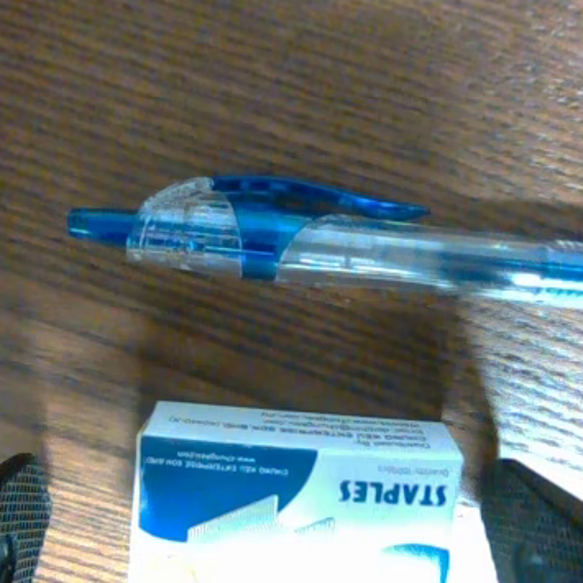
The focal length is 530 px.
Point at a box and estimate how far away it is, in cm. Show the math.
Pixel: (293, 498)
Edges: (135, 491), (451, 514)
Size in the image = √((451 - 135)² + (514 - 491)²) = 317 px
Real size ≈ 5.1 cm
Depth = focal length · real size / size in the image = 530 · 5.1 / 317 = 8.5 cm
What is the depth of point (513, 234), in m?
0.09
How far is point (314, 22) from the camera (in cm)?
8.4
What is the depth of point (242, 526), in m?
0.09
